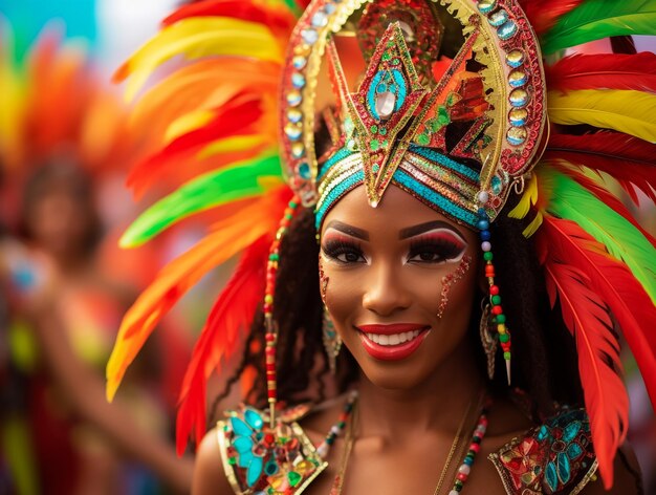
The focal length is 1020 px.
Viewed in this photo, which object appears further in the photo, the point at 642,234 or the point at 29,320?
the point at 29,320

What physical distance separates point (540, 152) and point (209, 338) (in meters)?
0.96

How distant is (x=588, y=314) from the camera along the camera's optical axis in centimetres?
222

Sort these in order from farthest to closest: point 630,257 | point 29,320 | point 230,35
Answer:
point 29,320, point 230,35, point 630,257

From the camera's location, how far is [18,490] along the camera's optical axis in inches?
192

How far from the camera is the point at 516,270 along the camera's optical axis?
7.63 ft

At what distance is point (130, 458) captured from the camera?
4.59m

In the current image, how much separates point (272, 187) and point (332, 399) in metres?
0.58

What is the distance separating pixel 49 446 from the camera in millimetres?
4941

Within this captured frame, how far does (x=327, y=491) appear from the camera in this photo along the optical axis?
7.93 feet

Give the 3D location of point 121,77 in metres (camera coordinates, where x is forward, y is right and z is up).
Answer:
(2.66, -0.54, 0.44)

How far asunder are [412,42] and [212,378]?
7.69ft

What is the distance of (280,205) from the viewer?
2.62 m

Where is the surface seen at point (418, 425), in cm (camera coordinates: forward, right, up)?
(243, 22, -42)

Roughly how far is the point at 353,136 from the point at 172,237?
2.90 meters

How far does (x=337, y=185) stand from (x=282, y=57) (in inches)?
18.1

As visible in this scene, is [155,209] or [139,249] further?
[139,249]

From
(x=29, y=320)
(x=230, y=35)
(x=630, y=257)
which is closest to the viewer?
(x=630, y=257)

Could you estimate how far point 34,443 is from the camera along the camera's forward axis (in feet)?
16.2

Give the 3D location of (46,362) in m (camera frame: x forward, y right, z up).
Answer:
(4.86, -1.34, -0.55)

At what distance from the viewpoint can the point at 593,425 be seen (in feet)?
6.96

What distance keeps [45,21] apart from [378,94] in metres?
3.62

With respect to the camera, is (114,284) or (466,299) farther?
(114,284)
